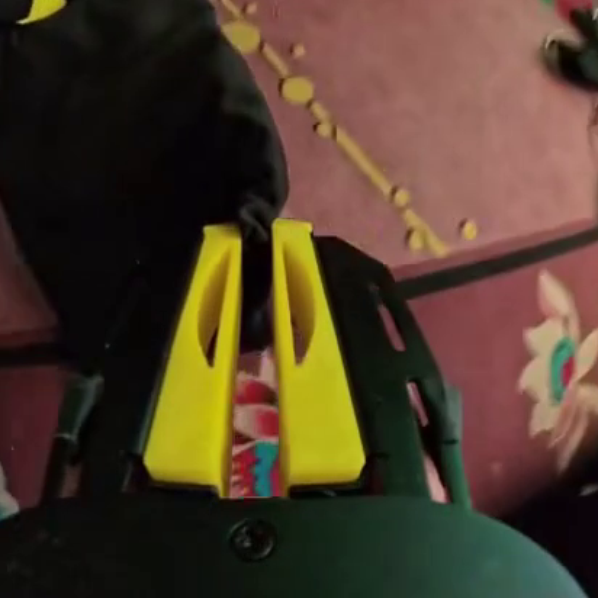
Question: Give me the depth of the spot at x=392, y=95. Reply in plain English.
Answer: The spot at x=392, y=95 has a depth from the camera of 463 millimeters.

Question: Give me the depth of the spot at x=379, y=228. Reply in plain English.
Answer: The spot at x=379, y=228 has a depth from the camera of 417 millimeters.

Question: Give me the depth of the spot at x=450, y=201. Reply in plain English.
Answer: The spot at x=450, y=201 has a depth from the camera of 441 millimeters.

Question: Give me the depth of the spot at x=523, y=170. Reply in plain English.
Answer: The spot at x=523, y=170 has a depth from the camera of 474 millimeters.

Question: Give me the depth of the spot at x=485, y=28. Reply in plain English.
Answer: The spot at x=485, y=28 has a depth from the camera of 539 millimeters.

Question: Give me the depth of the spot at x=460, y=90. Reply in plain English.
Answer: The spot at x=460, y=90 has a depth from the camera of 488 millimeters.

